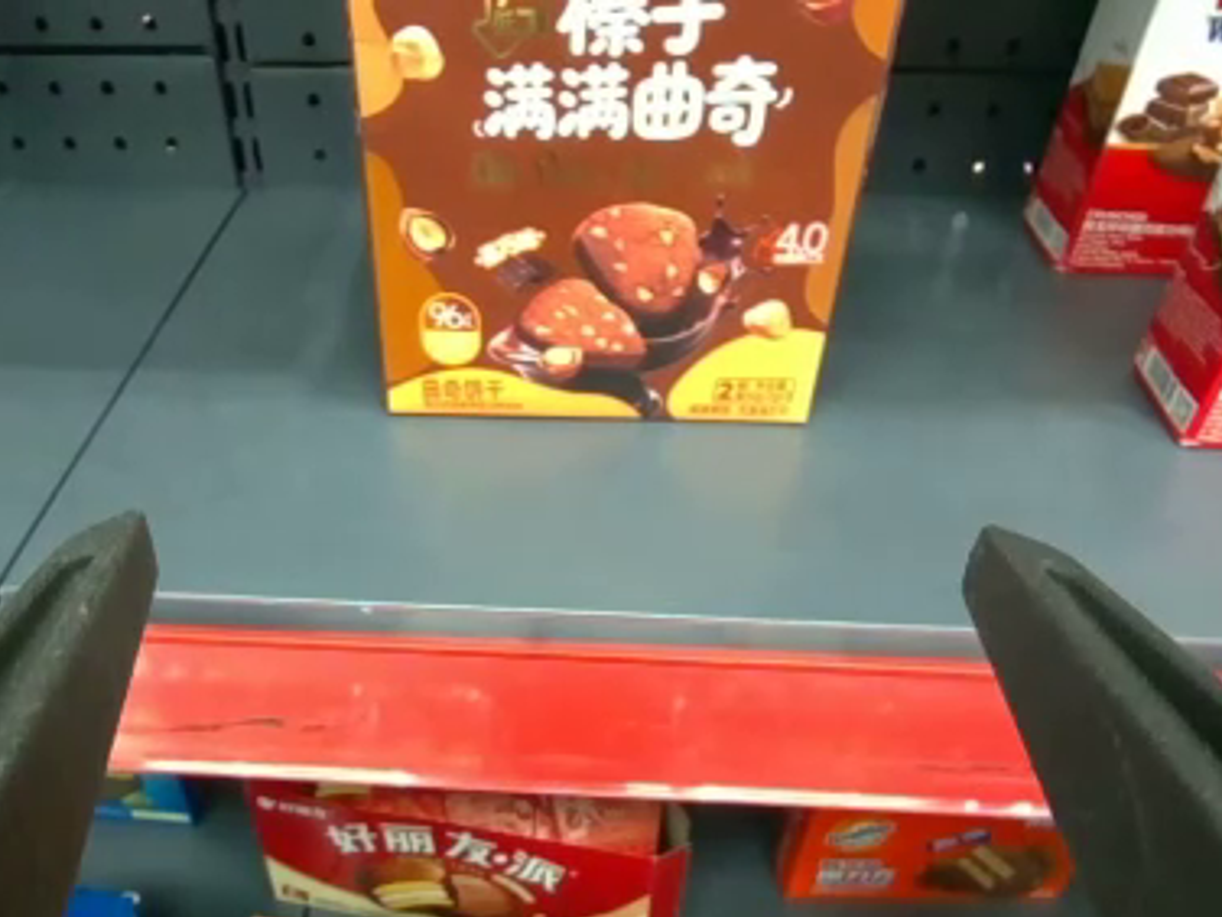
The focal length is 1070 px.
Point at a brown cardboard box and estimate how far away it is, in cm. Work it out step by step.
Position in the image: (619, 196)
Endpoints: (365, 211), (856, 211)
Apparent size = 856 − 365 = 491 px
Real size ≈ 13.7 cm
Distance from the camera = focal length × real size / apparent size = 1070 × 13.7 / 491 = 29.9 cm
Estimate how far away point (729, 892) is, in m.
0.700
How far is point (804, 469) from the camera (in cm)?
32.6
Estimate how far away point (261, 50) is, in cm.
49.0
